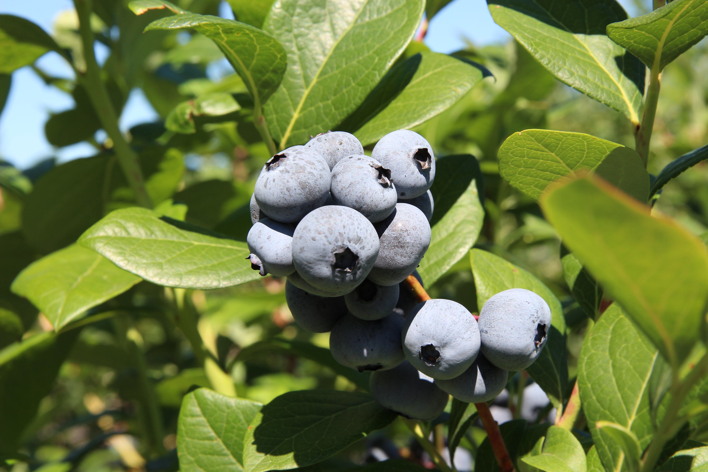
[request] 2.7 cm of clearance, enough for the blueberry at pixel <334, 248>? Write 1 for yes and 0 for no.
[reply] 1
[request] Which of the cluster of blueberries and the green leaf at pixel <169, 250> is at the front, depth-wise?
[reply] cluster of blueberries
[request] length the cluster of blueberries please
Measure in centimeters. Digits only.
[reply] 5.9
